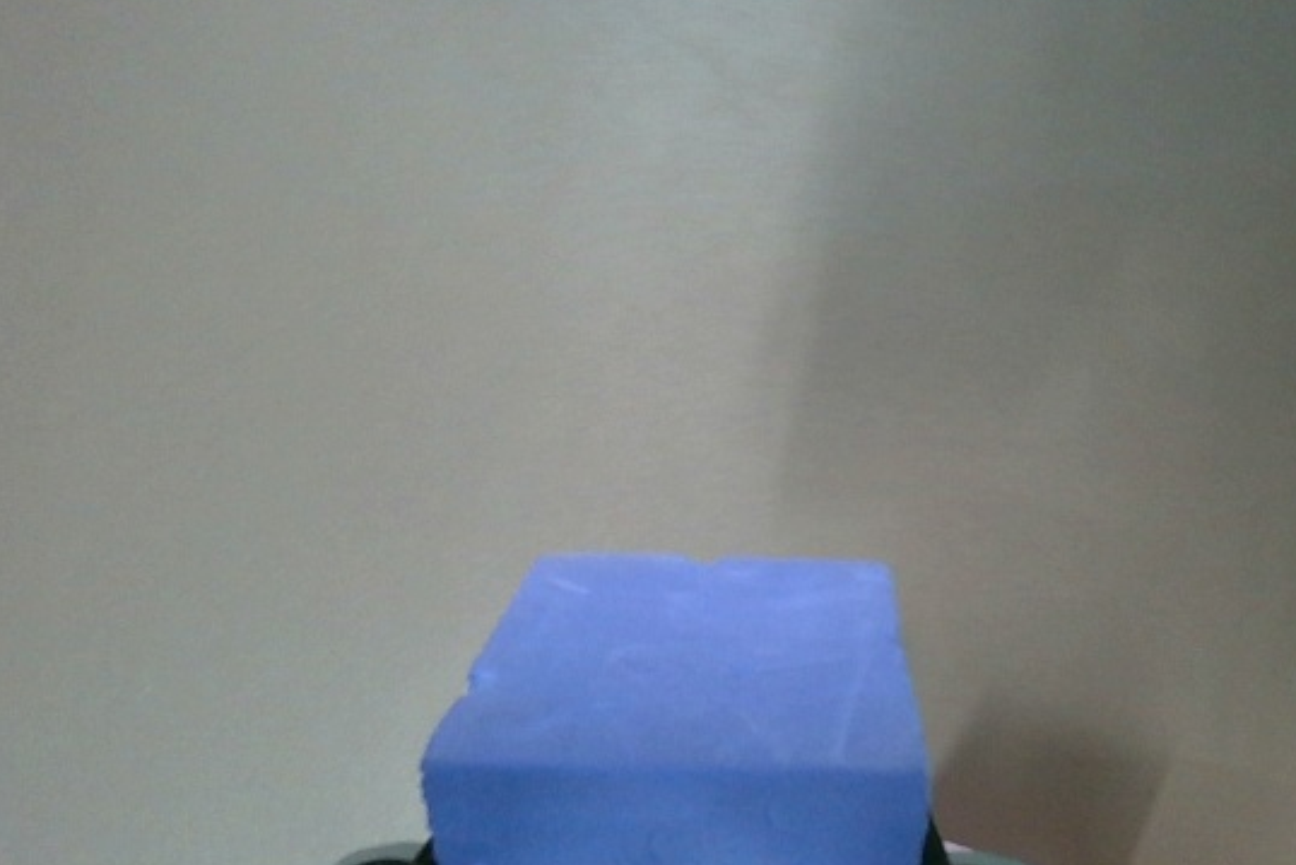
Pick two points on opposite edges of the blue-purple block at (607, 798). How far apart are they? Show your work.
Real size ≈ 5.7 cm
Opposite edges: (427, 798), (926, 798)
Apparent size = 926 - 427 = 499 px
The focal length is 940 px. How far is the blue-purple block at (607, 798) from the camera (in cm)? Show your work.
Depth = focal length * real size / apparent size = 940 * 5.7 / 499 = 10.7 cm
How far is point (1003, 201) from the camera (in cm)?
27.0
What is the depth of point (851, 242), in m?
0.274
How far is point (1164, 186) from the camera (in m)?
0.267
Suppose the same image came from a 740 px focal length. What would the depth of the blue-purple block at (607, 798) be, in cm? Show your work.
Depth = focal length * real size / apparent size = 740 * 5.7 / 499 = 8.5 cm
